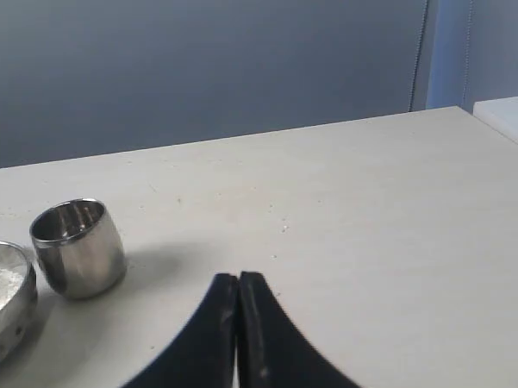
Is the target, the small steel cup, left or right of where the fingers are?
Hmm, left.
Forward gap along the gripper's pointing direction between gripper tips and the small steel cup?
Around 23 cm forward.
